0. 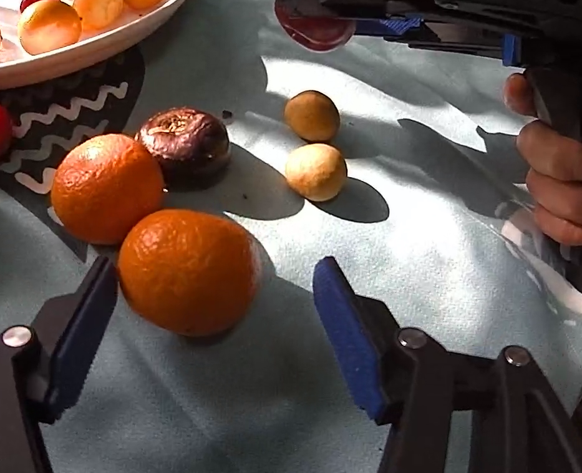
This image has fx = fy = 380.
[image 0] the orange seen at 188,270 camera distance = 104 mm
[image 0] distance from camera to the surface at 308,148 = 167 mm
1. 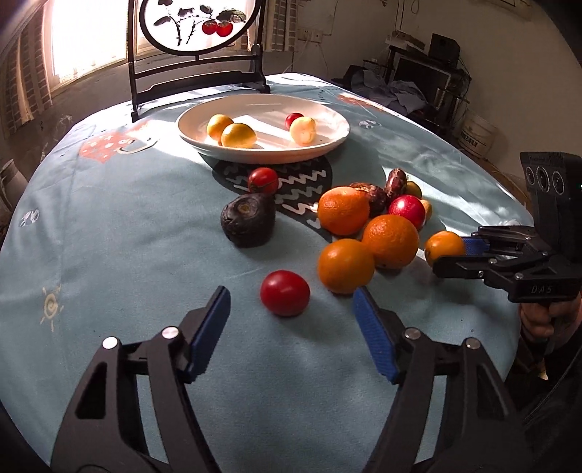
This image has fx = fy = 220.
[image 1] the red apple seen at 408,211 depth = 180 mm
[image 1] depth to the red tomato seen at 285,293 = 126 mm
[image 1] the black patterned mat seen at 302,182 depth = 243 mm
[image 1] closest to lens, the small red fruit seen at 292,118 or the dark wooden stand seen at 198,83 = the small red fruit
